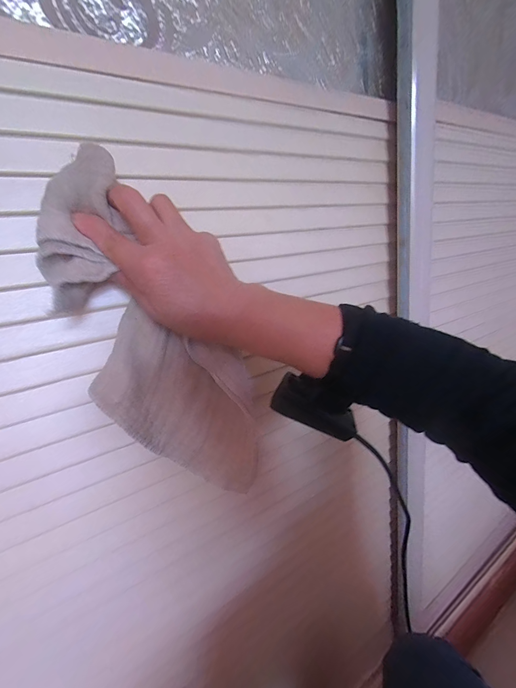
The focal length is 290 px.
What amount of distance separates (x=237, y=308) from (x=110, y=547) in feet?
0.870

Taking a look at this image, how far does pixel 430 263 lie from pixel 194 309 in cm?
37.1

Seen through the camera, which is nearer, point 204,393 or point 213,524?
point 204,393

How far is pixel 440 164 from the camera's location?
1.297ft

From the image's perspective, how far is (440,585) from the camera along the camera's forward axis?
548 millimetres

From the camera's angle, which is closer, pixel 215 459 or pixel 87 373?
pixel 87 373

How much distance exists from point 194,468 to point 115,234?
21.4cm

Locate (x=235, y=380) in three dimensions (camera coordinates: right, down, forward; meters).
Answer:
(-0.019, 0.032, 0.254)

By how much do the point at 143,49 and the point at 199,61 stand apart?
0.049 m

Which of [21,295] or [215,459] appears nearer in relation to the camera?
[21,295]

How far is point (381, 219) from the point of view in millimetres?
399

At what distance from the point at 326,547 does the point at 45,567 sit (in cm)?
38.6

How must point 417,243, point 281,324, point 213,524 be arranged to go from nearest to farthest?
1. point 281,324
2. point 213,524
3. point 417,243

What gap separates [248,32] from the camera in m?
0.277

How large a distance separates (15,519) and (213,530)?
19.4 cm

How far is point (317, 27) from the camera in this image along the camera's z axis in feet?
1.021

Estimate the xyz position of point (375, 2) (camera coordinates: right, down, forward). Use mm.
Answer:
(138, -401, 344)

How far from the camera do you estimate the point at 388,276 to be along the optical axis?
16.44 inches

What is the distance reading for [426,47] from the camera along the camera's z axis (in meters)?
0.357

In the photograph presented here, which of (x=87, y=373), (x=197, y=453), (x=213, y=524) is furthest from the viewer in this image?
(x=213, y=524)

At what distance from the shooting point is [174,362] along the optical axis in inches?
10.44

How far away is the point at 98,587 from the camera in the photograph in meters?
0.285

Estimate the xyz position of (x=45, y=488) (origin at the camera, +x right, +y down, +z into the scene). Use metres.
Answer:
(-0.179, 0.122, 0.248)
